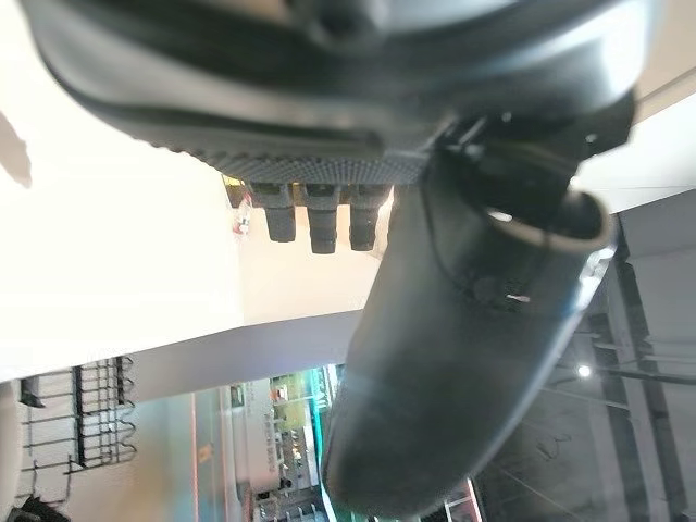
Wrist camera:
Am I right that the point at x=339, y=184 is closer to the camera than the point at x=339, y=57, or not? Answer yes or no.
Answer:
No
I'd like to know the distance between the point at x=347, y=412 and the point at x=339, y=184. In centimetres, please.
Answer:
5.7 cm
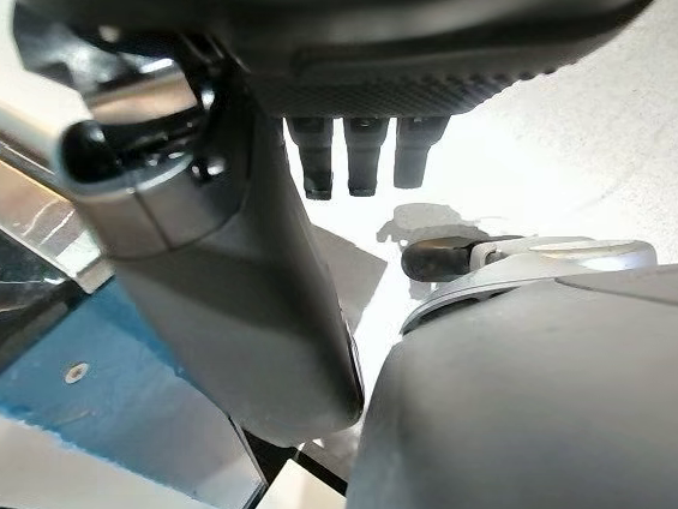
Am I right that the point at x=201, y=199 is closer to the camera than the point at x=593, y=156, or not? Answer yes or no.
Answer:
Yes
I'd like to know the distance between the point at x=427, y=491 and the point at x=593, y=156. In centimetres, please.
Answer:
64.9 cm
